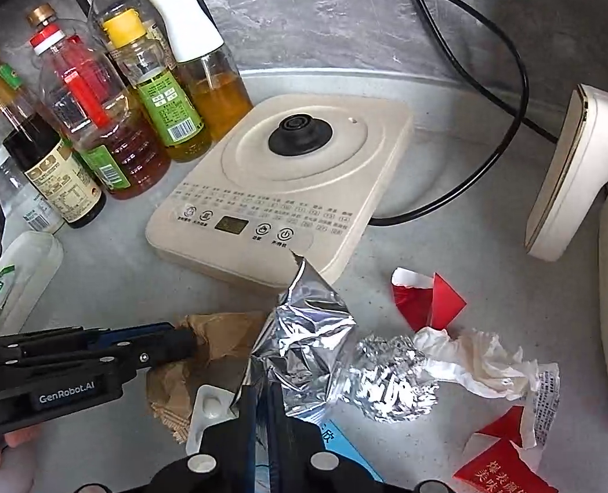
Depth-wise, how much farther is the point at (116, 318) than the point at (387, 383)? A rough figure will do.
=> Looks like 0.11 metres.
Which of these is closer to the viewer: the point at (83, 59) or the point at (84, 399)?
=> The point at (84, 399), by the look of it.
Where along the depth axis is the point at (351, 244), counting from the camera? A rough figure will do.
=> It's roughly 0.22 metres from the lens.
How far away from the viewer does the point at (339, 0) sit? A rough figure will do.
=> Its depth is about 0.27 metres.
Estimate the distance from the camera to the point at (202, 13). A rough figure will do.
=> The camera is 0.28 metres from the point at (202, 13).
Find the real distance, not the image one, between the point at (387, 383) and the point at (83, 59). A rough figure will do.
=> My estimate is 0.36 metres.
